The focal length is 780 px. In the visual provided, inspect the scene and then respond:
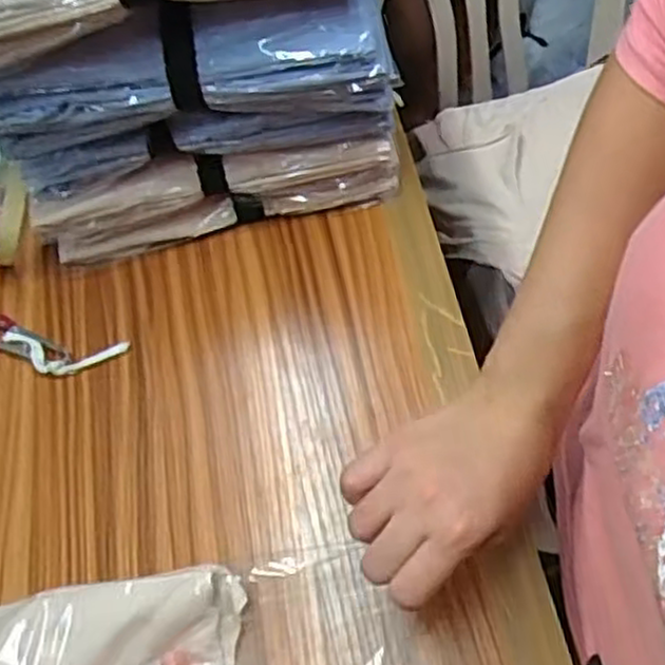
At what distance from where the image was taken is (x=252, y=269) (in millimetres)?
586

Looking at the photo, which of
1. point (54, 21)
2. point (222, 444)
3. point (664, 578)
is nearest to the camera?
point (664, 578)

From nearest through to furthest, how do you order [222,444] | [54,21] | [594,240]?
[594,240], [54,21], [222,444]

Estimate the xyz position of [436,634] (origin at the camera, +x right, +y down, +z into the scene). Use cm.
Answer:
(6.0, 16.8, 45.4)

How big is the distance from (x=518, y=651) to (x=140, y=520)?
235 millimetres

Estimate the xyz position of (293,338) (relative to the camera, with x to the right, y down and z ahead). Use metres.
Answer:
(-0.026, 0.003, 0.556)

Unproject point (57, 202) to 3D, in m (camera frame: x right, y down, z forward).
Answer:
(-0.186, -0.091, 0.549)

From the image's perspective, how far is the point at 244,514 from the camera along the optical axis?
0.503 metres

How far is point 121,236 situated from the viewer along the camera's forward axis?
58.5cm

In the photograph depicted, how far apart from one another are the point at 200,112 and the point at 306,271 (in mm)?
138

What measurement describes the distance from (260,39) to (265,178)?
11.8 cm

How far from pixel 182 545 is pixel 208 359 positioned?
124 millimetres

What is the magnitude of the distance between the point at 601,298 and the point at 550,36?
4.665 feet

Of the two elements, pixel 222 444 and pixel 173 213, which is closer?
pixel 222 444

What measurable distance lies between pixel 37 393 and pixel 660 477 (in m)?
0.446

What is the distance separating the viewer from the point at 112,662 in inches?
18.01

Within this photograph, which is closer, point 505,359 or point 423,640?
point 505,359

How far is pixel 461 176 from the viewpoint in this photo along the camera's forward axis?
90.2 cm

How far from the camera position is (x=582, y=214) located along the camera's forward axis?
0.384 metres

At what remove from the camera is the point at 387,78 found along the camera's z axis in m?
0.485

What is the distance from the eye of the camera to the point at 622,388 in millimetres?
257

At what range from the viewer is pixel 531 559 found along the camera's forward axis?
470mm

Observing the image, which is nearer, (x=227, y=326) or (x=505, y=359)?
(x=505, y=359)
